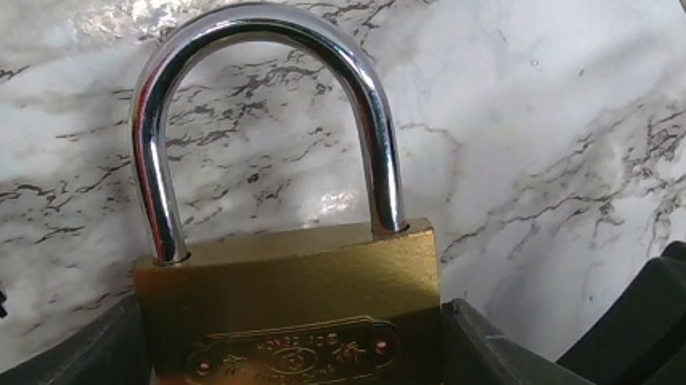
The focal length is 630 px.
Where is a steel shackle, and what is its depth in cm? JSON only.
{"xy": [240, 23], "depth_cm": 12.1}
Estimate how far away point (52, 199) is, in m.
0.140
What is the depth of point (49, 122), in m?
0.137
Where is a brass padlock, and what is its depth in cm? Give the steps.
Position in the image: (296, 339)
Opposite edges: (154, 245), (402, 210)
Size in pixels = √((402 - 154)² + (245 - 210)²) = 250 px
Actual size ≈ 5.3 cm
Depth = focal length · actual size / size in pixels = 630 · 5.3 / 250 = 13.4 cm
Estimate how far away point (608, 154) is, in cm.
21.7
